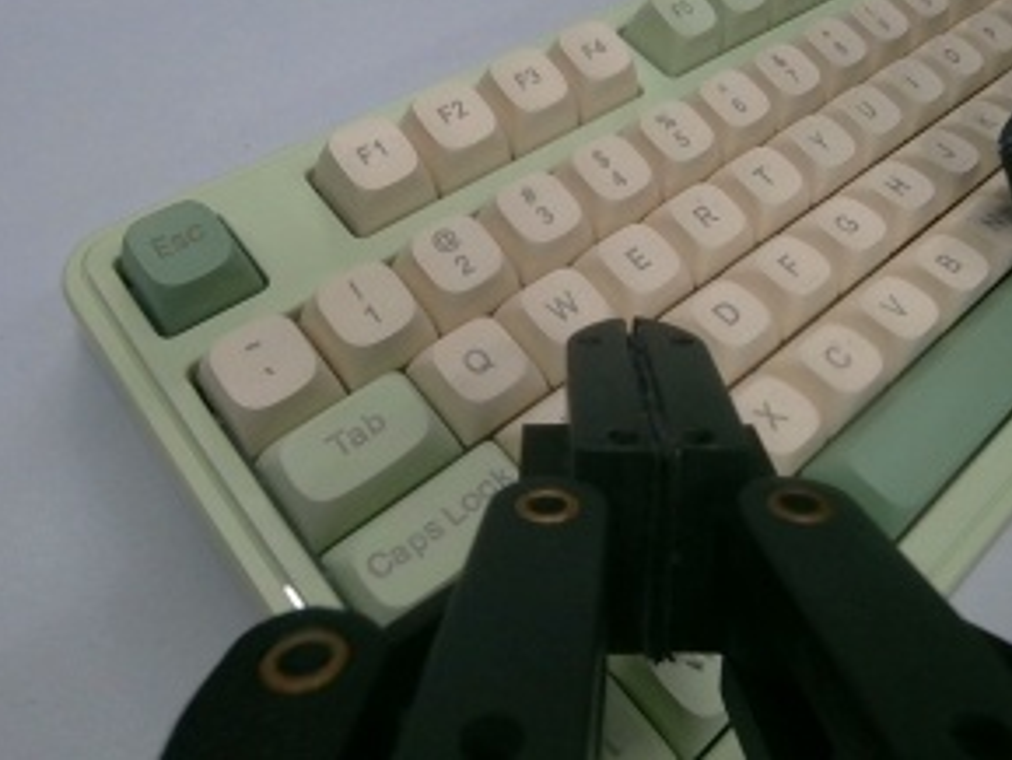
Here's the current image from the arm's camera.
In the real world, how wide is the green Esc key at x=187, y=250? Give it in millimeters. It's about 21 millimeters across.
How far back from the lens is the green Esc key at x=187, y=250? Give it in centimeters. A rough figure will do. 13 centimeters or so.
